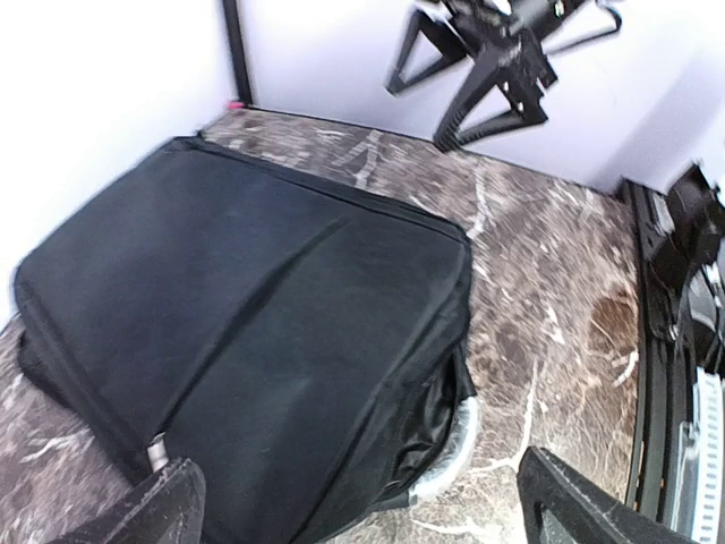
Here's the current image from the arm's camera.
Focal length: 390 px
How far in front of the tool tip does the grey-white loop handle near (455,436) sit along the gripper's axis, ignoring sideways offset?
=> 143 mm.
Give me the side offset to the grey-white loop handle near (455,436), measured from the fingertips.
=> 78 mm right.
